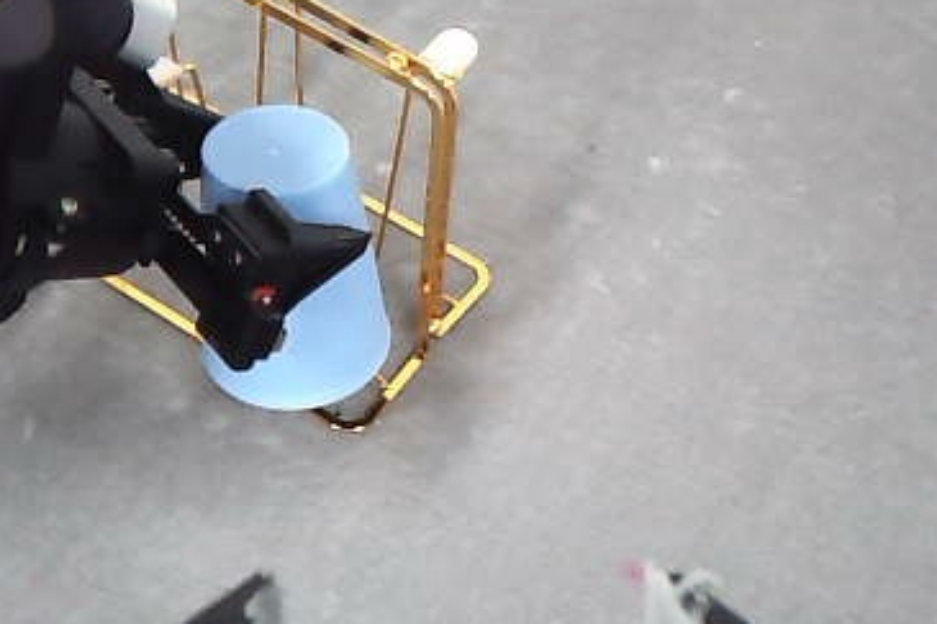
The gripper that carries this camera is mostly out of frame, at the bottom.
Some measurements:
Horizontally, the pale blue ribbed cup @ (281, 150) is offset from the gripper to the left.
